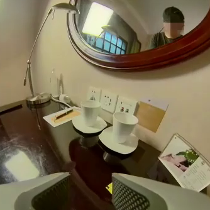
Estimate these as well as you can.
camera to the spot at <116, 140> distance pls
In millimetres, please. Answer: around 319 mm
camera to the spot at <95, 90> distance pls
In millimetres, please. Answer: around 494 mm
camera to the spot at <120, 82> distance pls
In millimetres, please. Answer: around 408 mm
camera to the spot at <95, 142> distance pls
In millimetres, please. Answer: around 314 mm
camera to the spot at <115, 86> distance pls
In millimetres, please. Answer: around 428 mm
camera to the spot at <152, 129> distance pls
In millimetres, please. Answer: around 351 mm
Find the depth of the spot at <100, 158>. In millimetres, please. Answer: around 251 mm
